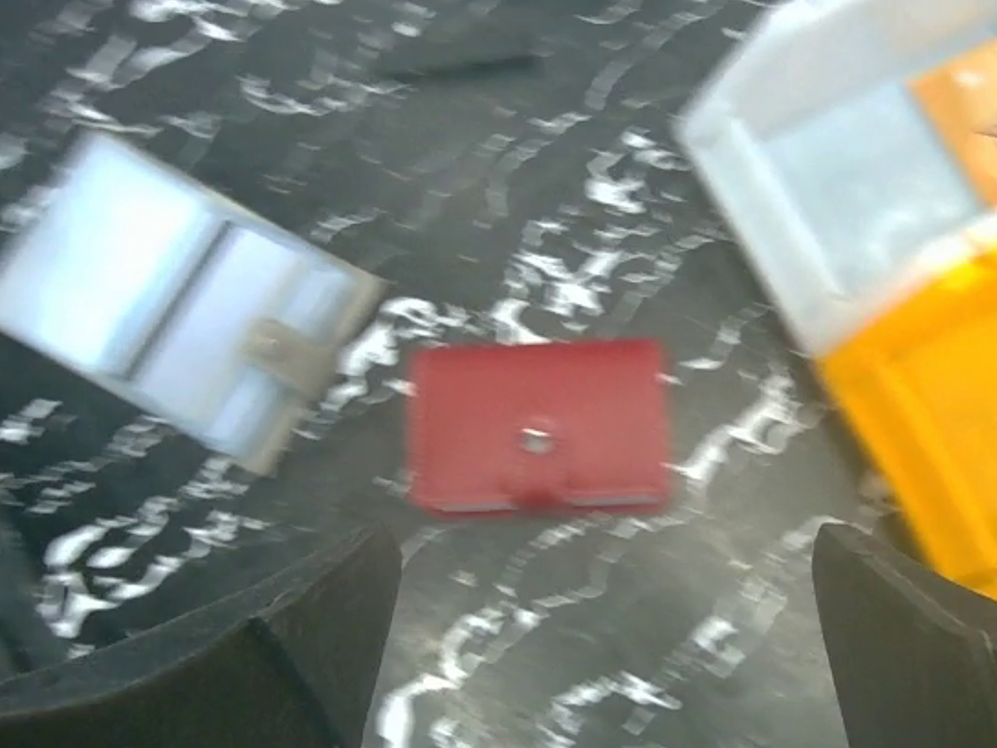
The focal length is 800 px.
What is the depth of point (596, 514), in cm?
34.7
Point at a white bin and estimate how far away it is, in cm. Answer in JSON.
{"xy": [832, 176], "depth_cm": 37.0}
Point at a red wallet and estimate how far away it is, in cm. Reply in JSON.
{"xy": [536, 415], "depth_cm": 32.1}
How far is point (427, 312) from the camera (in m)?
0.367
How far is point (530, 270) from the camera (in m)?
0.369
